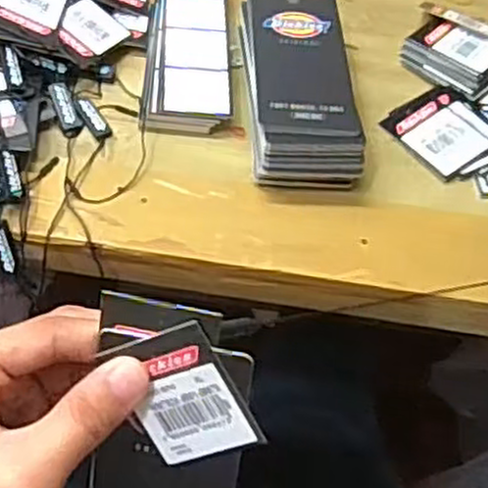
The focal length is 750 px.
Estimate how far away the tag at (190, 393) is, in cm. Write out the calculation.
Endpoints: (151, 335), (223, 453)
Physical size ≈ 4.5 cm
Size in the image = √((223 - 151)² + (453 - 335)²) = 138 px
Depth = focal length × physical size / size in the image = 750 × 4.5 / 138 = 24.5 cm
